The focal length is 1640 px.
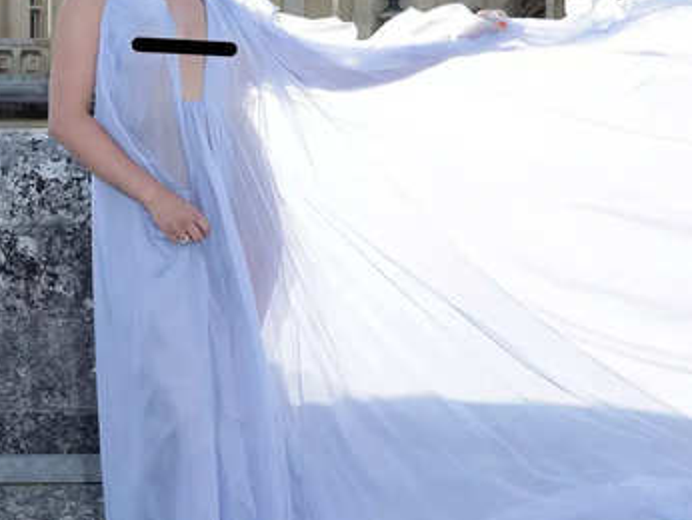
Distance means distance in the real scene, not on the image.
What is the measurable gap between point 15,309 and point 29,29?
46.1m

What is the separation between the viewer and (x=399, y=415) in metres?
3.94

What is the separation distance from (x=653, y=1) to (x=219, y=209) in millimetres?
1394

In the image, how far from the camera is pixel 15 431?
5.27 meters

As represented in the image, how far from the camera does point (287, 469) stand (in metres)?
3.66

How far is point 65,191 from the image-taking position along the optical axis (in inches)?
205

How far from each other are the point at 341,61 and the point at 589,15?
717mm

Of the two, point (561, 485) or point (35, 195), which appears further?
point (35, 195)

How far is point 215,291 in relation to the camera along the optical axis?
142 inches

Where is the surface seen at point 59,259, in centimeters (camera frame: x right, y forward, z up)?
(-90, 522, 0)

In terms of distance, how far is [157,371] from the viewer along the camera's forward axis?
11.6 ft

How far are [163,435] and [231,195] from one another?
1.89ft

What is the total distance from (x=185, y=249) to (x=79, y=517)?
1490 mm

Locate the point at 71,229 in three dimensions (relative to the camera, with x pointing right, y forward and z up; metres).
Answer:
(-0.86, 5.21, 0.10)

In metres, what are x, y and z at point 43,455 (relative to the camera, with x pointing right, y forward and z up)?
(-0.96, 5.26, -0.62)

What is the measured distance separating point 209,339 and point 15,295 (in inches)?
71.5

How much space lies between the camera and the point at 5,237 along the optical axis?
5204 mm

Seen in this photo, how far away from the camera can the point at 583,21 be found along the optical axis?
13.8 feet

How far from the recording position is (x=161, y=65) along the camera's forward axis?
12.0 feet

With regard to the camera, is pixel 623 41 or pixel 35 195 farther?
pixel 35 195

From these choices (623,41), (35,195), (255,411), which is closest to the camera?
(255,411)

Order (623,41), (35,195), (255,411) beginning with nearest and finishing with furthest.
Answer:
(255,411)
(623,41)
(35,195)

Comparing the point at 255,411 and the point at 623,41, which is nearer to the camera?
the point at 255,411
